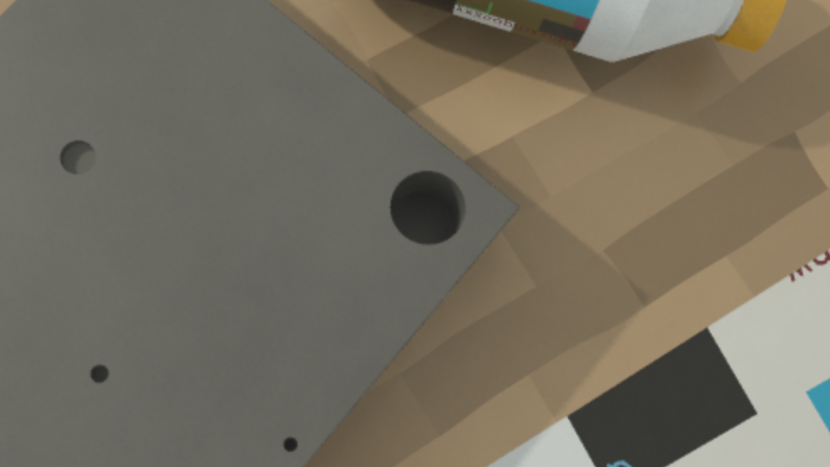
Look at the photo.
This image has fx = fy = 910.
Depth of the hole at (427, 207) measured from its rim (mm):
31
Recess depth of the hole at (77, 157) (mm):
3
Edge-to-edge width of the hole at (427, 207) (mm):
25
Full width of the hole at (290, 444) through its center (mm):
4
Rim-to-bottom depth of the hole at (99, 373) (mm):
6
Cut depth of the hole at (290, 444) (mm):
9
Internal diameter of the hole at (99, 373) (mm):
6
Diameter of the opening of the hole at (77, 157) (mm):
11
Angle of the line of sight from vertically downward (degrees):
13
